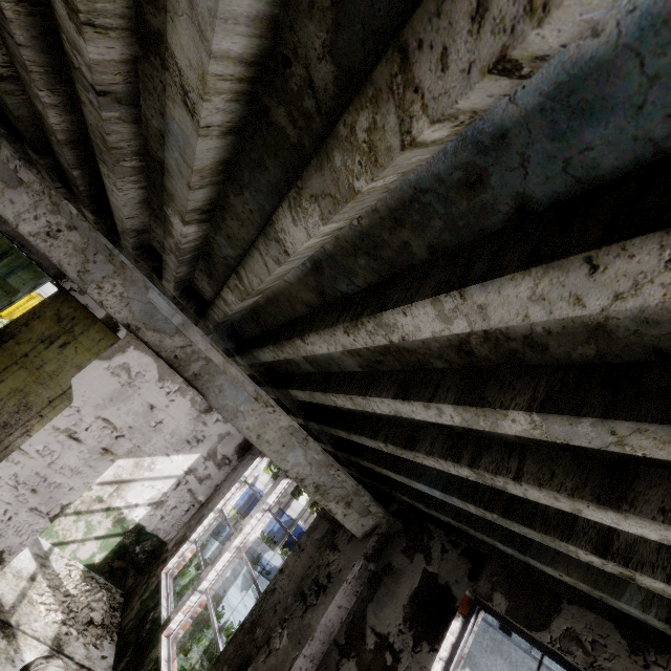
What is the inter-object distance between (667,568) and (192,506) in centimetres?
918

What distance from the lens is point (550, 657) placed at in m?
2.29

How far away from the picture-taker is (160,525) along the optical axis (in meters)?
8.03

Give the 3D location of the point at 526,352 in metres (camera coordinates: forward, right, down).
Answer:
(1.17, 0.67, 0.06)

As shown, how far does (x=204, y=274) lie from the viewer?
2.88 m

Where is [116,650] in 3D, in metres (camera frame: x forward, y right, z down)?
(5.94, -3.87, 5.58)

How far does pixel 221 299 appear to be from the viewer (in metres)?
2.49

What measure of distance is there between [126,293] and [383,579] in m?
3.71

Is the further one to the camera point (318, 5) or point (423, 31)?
point (318, 5)

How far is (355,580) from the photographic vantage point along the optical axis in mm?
3512

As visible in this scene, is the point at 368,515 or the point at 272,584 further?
the point at 272,584

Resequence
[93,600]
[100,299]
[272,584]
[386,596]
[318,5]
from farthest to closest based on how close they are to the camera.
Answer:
[93,600] → [272,584] → [386,596] → [100,299] → [318,5]

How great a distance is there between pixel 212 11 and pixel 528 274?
0.97 metres

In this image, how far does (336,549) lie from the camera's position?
387 cm

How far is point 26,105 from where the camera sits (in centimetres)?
246

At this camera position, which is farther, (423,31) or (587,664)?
(587,664)

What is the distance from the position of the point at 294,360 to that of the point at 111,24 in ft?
7.55

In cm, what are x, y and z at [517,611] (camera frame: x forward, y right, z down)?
(250, 136, 206)

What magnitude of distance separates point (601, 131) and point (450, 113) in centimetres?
29

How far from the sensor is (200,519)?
7797 mm

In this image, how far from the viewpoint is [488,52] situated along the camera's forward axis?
1.76 feet

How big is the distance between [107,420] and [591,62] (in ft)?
10.8

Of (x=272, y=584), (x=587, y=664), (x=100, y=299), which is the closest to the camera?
(x=587, y=664)
